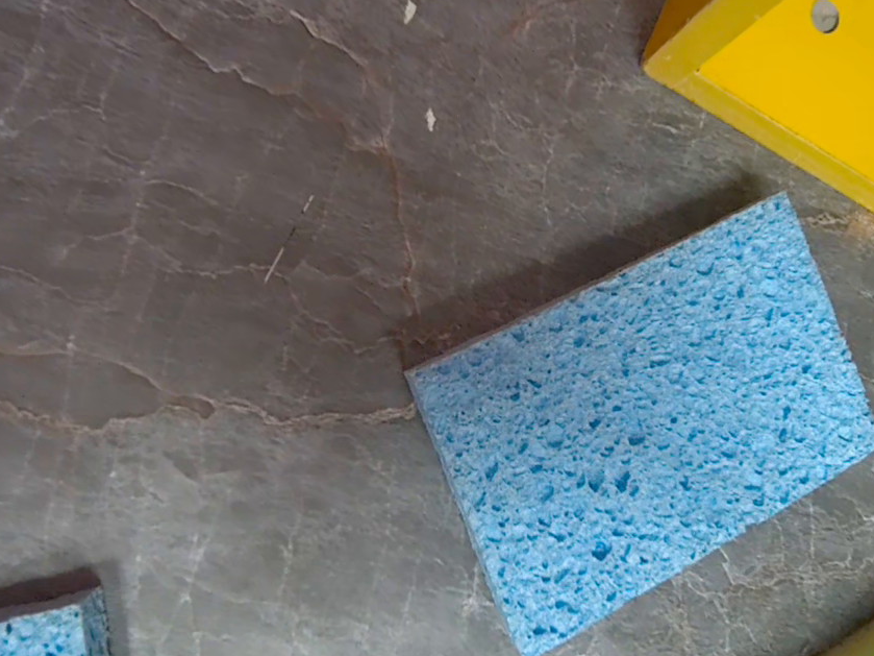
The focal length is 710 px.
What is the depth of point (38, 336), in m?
0.174
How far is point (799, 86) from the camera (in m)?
0.207
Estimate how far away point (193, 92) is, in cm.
18.5
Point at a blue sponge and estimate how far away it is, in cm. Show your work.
Position in the image: (631, 424)
Edges: (464, 518), (841, 336)
Size in pixels = √((841 − 464)² + (518 − 336)²) = 419 px
True size ≈ 11.9 cm
Depth = focal length × true size ÷ size in pixels = 710 × 11.9 ÷ 419 = 20.2 cm
